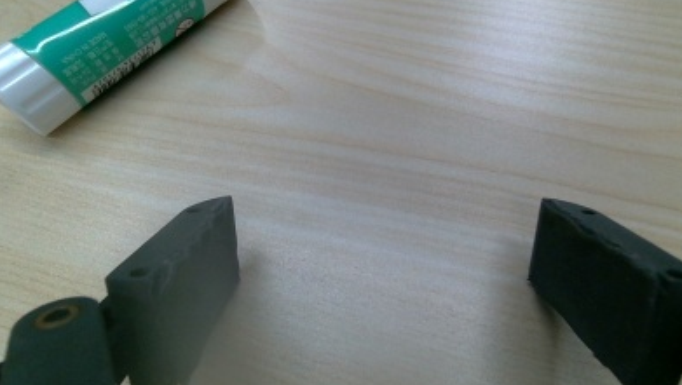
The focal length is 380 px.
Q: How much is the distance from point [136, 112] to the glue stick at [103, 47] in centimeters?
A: 2.2 centimetres
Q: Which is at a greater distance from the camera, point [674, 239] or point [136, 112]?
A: Point [136, 112]
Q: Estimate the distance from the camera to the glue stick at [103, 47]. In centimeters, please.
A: 12.3 centimetres
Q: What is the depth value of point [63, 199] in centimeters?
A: 11.7 centimetres
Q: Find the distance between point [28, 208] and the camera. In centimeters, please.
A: 11.6 centimetres
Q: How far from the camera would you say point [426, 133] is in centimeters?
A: 12.7 centimetres
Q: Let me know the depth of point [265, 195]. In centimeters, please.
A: 11.6 centimetres
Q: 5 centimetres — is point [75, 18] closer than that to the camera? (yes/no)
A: No
